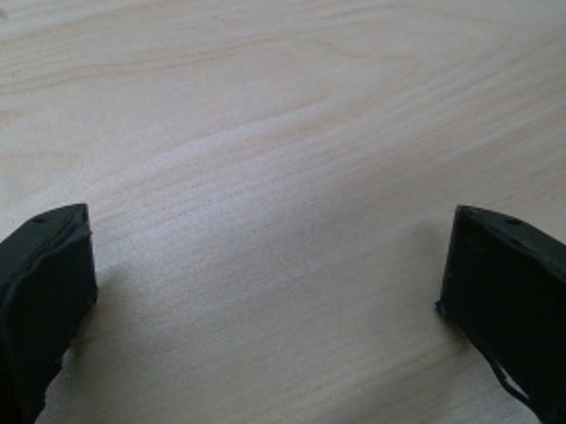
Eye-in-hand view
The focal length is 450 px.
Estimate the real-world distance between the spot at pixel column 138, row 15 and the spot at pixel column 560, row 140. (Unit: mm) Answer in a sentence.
The straight-line distance between the spot at pixel column 138, row 15 and the spot at pixel column 560, row 140 is 132 millimetres.

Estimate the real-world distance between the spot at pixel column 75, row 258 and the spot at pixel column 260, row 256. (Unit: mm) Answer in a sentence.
The straight-line distance between the spot at pixel column 75, row 258 and the spot at pixel column 260, row 256 is 45 millimetres.

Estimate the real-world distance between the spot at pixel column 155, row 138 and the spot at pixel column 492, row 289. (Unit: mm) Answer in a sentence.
The straight-line distance between the spot at pixel column 155, row 138 and the spot at pixel column 492, row 289 is 87 millimetres.

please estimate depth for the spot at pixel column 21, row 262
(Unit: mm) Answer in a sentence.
The spot at pixel column 21, row 262 appears at a camera distance of 62 millimetres.

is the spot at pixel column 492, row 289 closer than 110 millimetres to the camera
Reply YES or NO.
YES

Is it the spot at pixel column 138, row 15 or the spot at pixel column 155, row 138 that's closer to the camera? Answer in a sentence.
Comparing the spot at pixel column 138, row 15 with the spot at pixel column 155, row 138, the nearer to the camera is the spot at pixel column 155, row 138.

